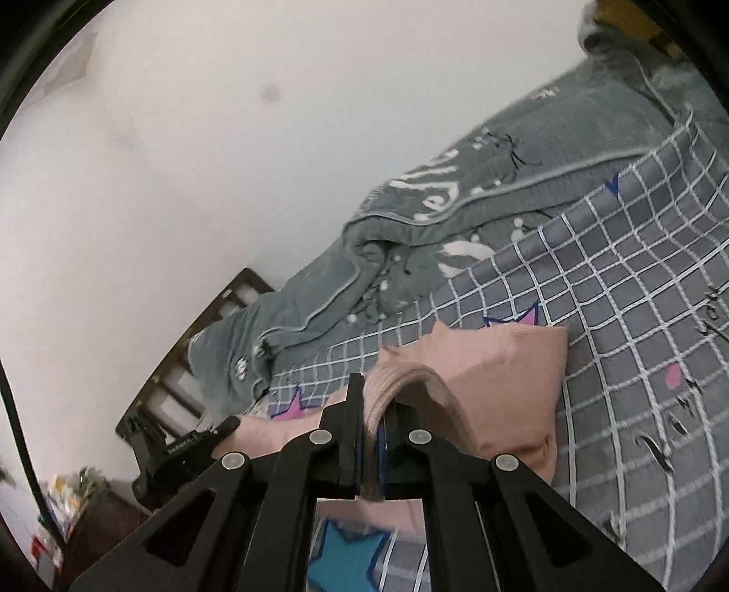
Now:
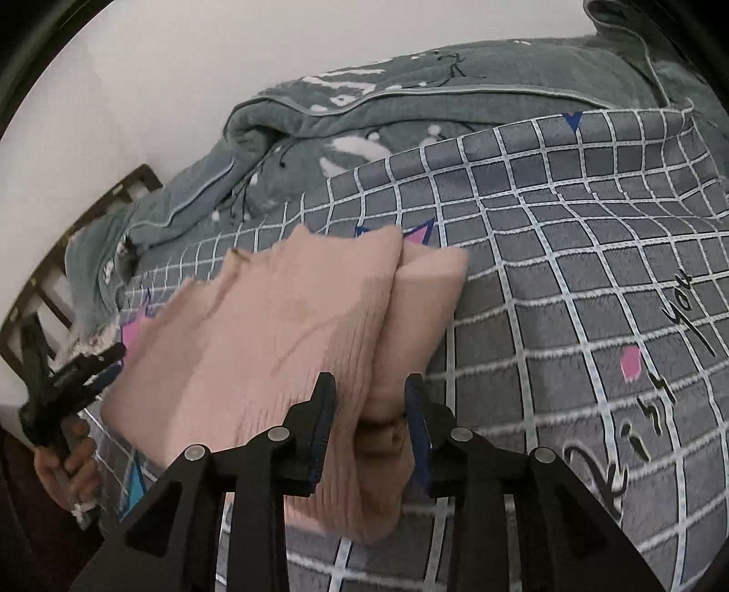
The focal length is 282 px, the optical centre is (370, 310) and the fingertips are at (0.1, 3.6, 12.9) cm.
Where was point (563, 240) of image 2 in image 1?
[625, 298]
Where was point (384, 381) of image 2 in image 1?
[526, 421]
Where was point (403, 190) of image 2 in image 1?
[509, 279]
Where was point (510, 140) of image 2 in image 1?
[575, 221]
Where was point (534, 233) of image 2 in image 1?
[606, 298]
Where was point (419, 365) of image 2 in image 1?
[549, 408]
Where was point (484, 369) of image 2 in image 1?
[587, 404]
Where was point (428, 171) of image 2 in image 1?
[524, 262]
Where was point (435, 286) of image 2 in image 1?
[549, 353]
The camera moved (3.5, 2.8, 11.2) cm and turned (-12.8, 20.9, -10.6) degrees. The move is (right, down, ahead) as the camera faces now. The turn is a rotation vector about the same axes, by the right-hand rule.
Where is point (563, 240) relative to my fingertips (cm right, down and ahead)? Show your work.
Same point in image 1: (625, 298)
Lens distortion: too large to triangulate
Depth: about 17.7 cm
Right of the camera: about 15.1 cm
Down from the camera: about -5.5 cm
From the fingertips = (right, down, depth) - fingertips = (15.1, -5.5, 17.7) - (0.1, 3.6, 12.9) = (15.0, -9.1, 4.8) cm
If I closed now, would that point be between the fingertips? no
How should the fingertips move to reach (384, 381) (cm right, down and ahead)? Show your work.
Same point in image 1: (526, 421)
Lens distortion: too large to triangulate
Depth: about 13.9 cm
Right of the camera = (x - centre x) * depth / focal length = (384 - 370) * 13.9 / 282 = 0.7 cm
Down from the camera = (y - centre y) * depth / focal length = (381 - 310) * 13.9 / 282 = 3.5 cm
From the fingertips = (right, down, depth) - fingertips = (0.7, 3.5, 13.9) - (0.1, 3.6, 12.9) = (0.6, -0.1, 1.0) cm
If I closed now, would that point be between the fingertips? maybe
